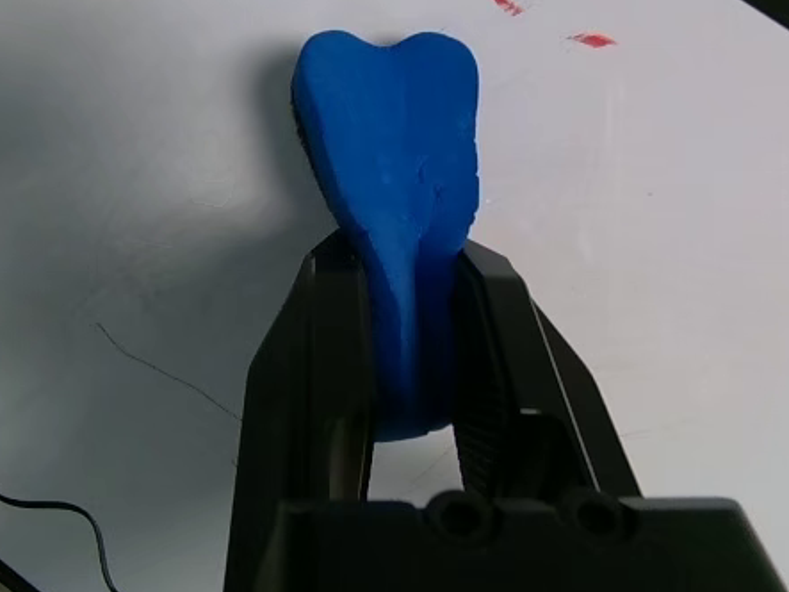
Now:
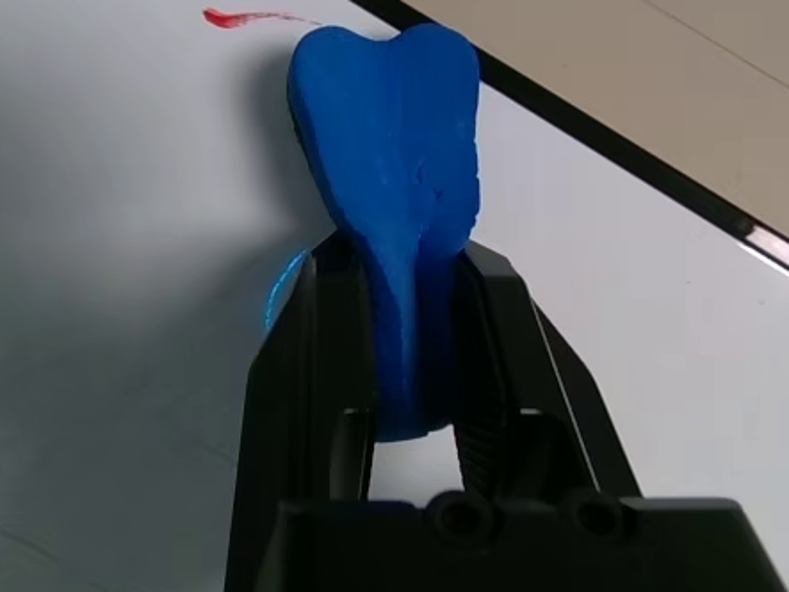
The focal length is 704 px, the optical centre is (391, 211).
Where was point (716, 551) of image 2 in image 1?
on the gripper
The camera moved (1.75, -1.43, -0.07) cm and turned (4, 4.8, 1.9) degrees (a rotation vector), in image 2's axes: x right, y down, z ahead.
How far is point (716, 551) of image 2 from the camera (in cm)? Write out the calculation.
Same point in image 1: it moves with the camera, so can't triangulate
Estimated depth: about 6.0 cm
